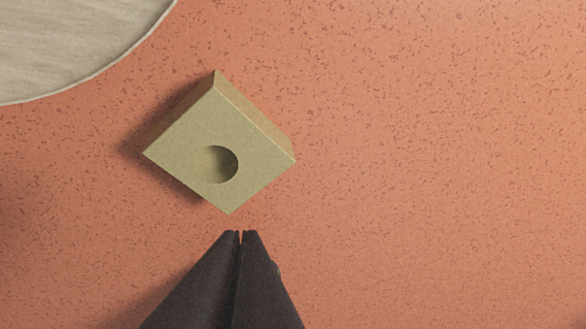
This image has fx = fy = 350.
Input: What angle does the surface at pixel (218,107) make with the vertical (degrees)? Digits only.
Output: 90
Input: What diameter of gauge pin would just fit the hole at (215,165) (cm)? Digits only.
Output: 2.5
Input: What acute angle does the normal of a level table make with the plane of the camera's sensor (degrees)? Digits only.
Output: 55
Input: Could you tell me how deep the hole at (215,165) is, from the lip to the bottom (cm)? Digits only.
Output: 1.4
